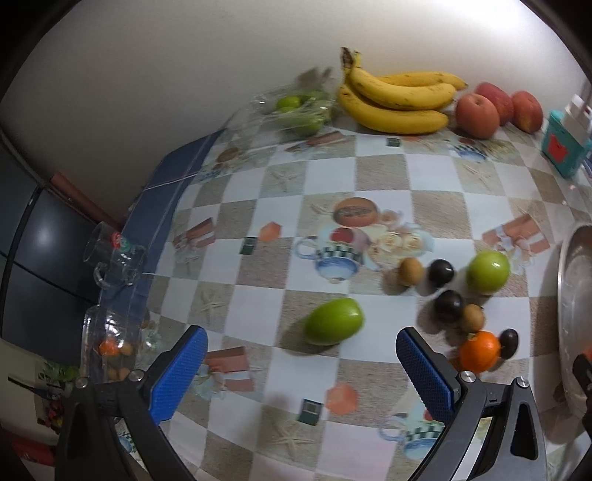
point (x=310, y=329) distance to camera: 18 cm.
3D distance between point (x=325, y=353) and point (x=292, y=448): 11 cm.
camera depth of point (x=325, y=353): 20 cm.
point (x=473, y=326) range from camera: 14 cm.
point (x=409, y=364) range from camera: 9 cm.
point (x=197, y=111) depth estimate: 43 cm.
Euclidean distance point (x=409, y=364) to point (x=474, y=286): 12 cm.
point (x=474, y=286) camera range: 15 cm.
